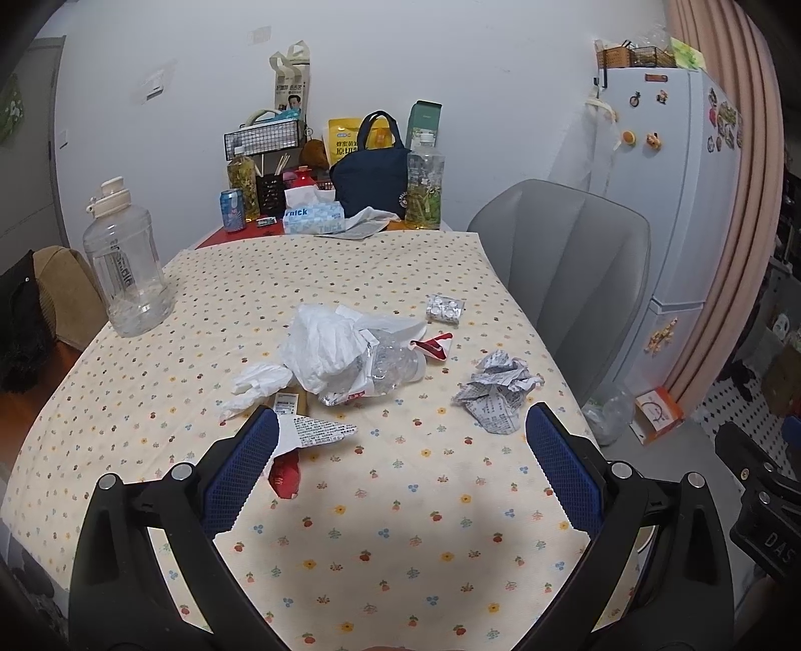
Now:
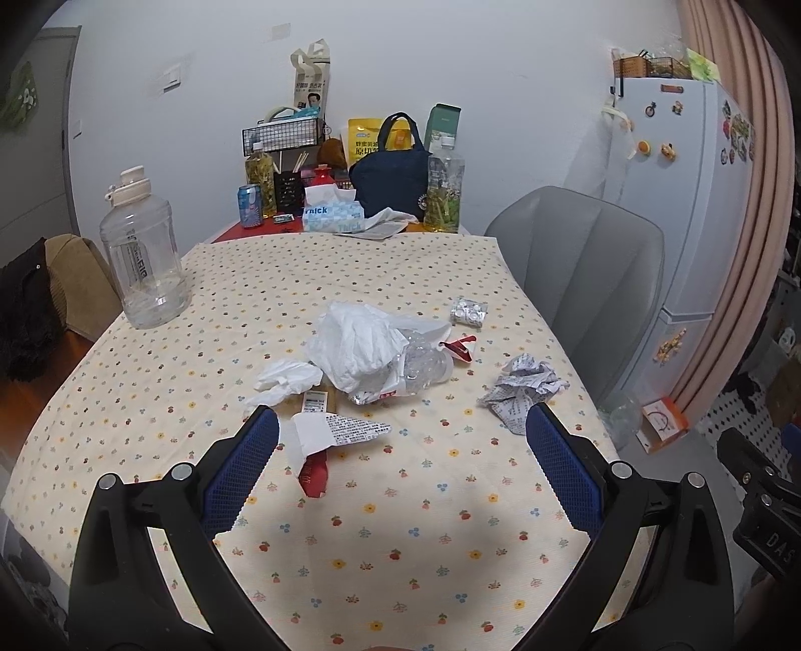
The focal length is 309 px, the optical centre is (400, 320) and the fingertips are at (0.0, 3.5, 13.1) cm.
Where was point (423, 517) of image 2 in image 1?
[393, 518]
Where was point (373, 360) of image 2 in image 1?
[336, 361]
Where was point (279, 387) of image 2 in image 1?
[253, 390]
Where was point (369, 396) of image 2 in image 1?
[338, 397]
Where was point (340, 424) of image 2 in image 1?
[307, 426]
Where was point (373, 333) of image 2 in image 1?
[336, 334]
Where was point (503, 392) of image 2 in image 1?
[475, 390]
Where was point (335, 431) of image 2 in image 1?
[302, 433]
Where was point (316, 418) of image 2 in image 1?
[284, 420]
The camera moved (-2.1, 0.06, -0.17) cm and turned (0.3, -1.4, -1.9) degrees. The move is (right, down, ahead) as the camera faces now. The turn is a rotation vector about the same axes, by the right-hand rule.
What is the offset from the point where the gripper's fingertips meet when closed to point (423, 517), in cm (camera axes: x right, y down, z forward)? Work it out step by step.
Same point in image 1: (393, 518)
Lens distortion: too large to triangulate
Estimated depth ≈ 18.4 cm
Right of the camera ≈ 1.6 cm
Down from the camera ≈ 13.8 cm
Offset = (right, down, depth) - fingertips = (1.6, 13.8, 18.4) - (0.0, 3.5, 13.1) = (1.6, 10.3, 5.3) cm
Between the fingers? no
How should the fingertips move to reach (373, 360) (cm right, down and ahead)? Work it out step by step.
Same point in image 1: (336, 361)
Lens distortion: small
Without the rotation = (336, 361) rotated by (-0.3, 1.4, 1.9) degrees = (342, 360)
Shift in x = 342 - 373 = -31 px
Pixels from centre = 342 - 400 = -58 px
Depth = (focal length * move right - pixels from centre * move ahead) / shift = (309 * (-2.1) - (-58) * (-0.17)) / (-31) = (-648.9 - 9.86) / (-31) = -658.76 / (-31) = 21.3 cm
Right of the camera = (x - centre x) * depth / focal length = (373 - 400) * 21.3 / 309 = -1.9 cm
Down from the camera = (y - centre y) * depth / focal length = (360 - 320) * 21.3 / 309 = 2.8 cm
Offset = (right, down, depth) - fingertips = (-1.9, 2.8, 21.3) - (0.0, 3.5, 13.1) = (-1.9, -0.7, 8.2) cm
Between the fingers? no
